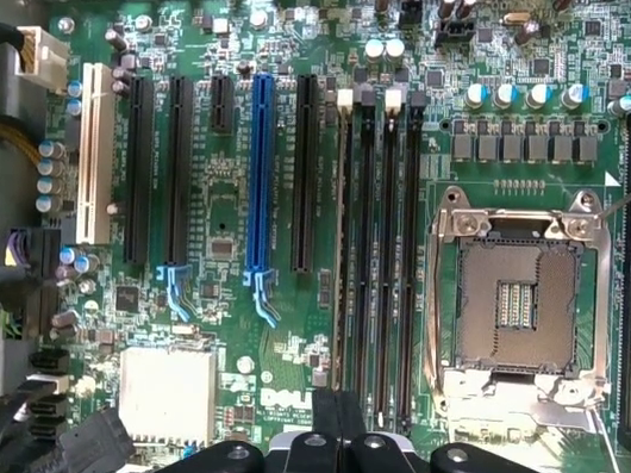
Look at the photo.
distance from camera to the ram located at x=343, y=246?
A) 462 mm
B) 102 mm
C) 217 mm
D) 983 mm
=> C
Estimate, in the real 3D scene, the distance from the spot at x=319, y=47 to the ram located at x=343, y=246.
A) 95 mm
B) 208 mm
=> A
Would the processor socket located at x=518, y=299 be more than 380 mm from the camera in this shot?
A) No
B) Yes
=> A
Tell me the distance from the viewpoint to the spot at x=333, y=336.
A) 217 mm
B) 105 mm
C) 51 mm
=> A
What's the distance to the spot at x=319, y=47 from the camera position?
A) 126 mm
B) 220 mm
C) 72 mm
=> B
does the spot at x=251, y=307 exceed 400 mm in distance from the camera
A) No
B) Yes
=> A
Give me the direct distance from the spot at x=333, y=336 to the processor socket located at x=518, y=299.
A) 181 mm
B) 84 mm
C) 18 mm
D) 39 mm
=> B
